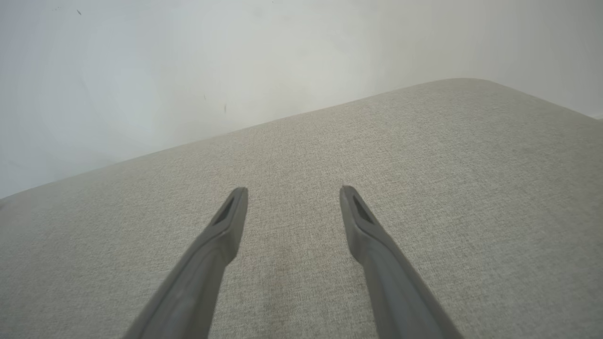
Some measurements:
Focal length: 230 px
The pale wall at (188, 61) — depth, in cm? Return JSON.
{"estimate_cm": 45.8}
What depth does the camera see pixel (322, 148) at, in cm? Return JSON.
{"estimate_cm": 25.4}
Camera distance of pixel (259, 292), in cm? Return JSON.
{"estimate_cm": 14.2}
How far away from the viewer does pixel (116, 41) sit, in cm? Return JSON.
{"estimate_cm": 42.7}
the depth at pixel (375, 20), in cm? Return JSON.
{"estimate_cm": 43.9}
